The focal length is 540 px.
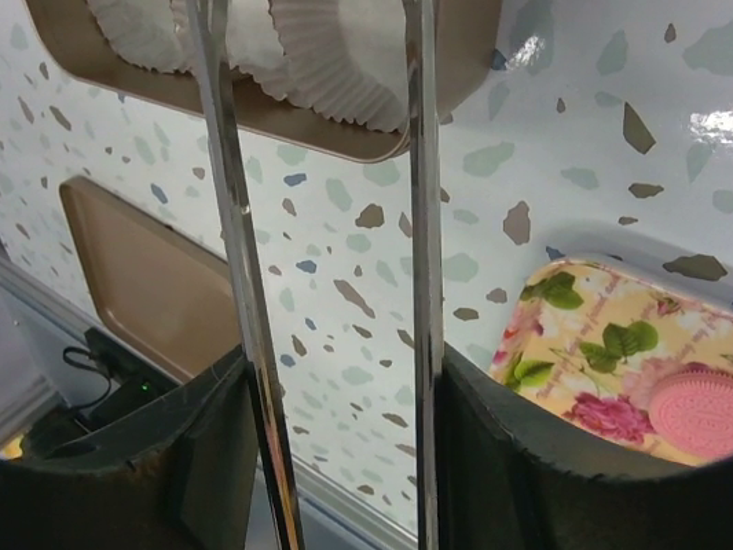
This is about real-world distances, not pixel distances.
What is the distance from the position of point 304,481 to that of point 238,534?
0.422 meters

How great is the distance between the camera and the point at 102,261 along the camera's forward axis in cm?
46.0

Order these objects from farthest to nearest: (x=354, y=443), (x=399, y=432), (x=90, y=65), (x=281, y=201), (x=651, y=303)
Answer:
(x=354, y=443), (x=399, y=432), (x=281, y=201), (x=90, y=65), (x=651, y=303)

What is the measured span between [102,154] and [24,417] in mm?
598

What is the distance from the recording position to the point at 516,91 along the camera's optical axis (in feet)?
0.644

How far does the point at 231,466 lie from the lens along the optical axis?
4.03 inches

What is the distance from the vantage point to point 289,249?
1.043 ft

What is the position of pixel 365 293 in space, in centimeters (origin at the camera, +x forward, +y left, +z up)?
(30.5, 0.1, -1.0)

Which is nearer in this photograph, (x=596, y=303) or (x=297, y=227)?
(x=596, y=303)

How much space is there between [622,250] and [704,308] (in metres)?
0.035

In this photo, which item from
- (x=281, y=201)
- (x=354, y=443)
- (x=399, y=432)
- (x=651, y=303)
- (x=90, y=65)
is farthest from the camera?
(x=354, y=443)

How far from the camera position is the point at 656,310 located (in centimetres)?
21.4

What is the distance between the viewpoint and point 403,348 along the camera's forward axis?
315mm

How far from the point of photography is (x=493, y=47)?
0.190 meters

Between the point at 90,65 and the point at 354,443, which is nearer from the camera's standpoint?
the point at 90,65

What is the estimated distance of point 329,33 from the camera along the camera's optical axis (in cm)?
20.3

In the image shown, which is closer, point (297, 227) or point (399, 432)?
point (297, 227)

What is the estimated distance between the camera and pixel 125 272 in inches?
17.54

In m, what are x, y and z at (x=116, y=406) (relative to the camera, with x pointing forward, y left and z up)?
(0.515, 0.244, -0.128)

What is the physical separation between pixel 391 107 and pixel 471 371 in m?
0.125

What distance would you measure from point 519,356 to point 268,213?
15.6 cm

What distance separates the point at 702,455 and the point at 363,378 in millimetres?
191

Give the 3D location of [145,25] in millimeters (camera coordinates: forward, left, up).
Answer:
(251, 104, 117)
